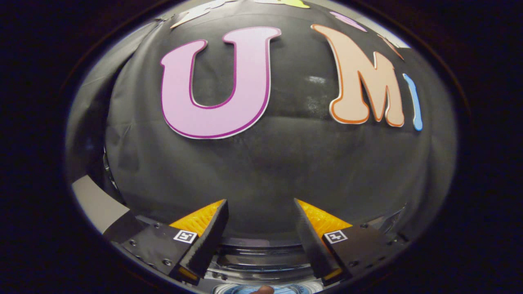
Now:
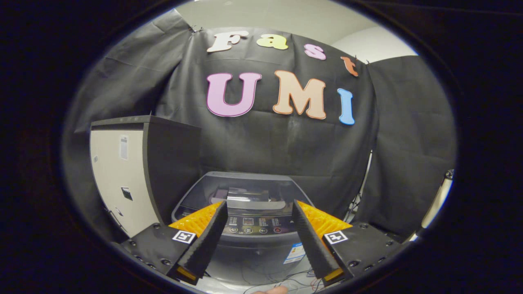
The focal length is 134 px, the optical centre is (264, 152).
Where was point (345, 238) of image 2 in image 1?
on the gripper
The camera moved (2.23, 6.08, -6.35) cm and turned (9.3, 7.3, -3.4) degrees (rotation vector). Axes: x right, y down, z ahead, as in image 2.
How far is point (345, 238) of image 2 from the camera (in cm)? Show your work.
Same point in image 1: it moves with the camera, so can't triangulate
Depth by eye: about 5.9 cm
